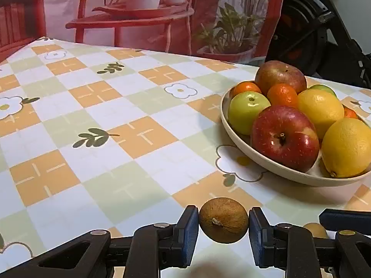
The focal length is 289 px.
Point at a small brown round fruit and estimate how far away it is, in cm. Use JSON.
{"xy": [223, 220], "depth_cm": 14.4}
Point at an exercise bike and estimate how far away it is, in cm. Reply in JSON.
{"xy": [339, 27], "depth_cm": 117.6}
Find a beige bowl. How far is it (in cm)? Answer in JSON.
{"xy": [266, 165], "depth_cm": 25.8}
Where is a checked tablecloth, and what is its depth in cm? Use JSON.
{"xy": [73, 135], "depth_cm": 27.2}
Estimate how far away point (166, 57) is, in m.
0.47
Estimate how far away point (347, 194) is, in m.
0.27
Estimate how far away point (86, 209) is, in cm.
20.8
